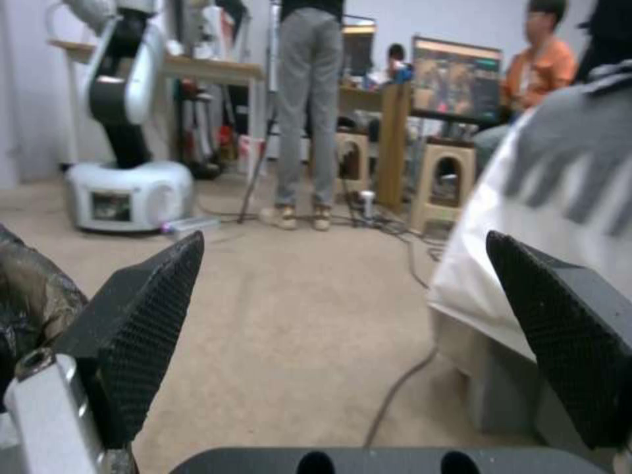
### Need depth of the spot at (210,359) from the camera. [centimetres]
Roughly 73.5 centimetres.

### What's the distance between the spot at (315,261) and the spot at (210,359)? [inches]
Roughly 25.8 inches.

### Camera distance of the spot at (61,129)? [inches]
Roughly 86.6 inches.

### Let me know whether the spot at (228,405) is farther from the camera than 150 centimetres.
Nope.

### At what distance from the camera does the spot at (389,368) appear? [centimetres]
Roughly 78.6 centimetres.

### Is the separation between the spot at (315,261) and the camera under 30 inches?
Nope.

